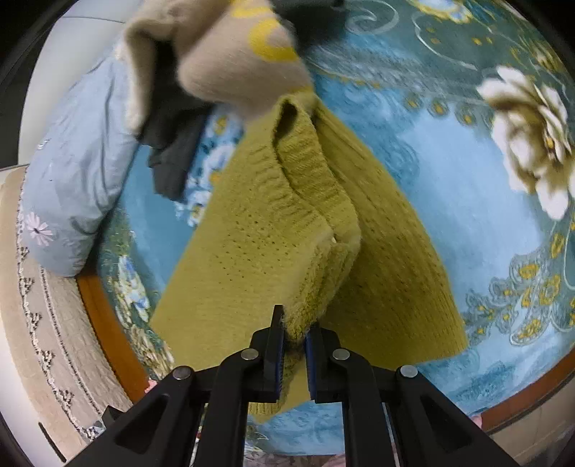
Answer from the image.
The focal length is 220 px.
Checking: how far is pixel [304, 412] from my camera right now? Tell me briefly.

The depth is 0.31 metres.

Determine the distance from pixel [151, 85] to pixel [222, 147]. Tell me briefly.

Best guess: 0.14 metres.

Which one's further back, pixel [201, 205] or pixel [410, 249]? Tell me briefly.

My answer is pixel [201, 205].

Compare pixel [222, 147] with pixel [375, 122]: which one is closer to the camera? Tell me briefly.

The closer one is pixel [375, 122].

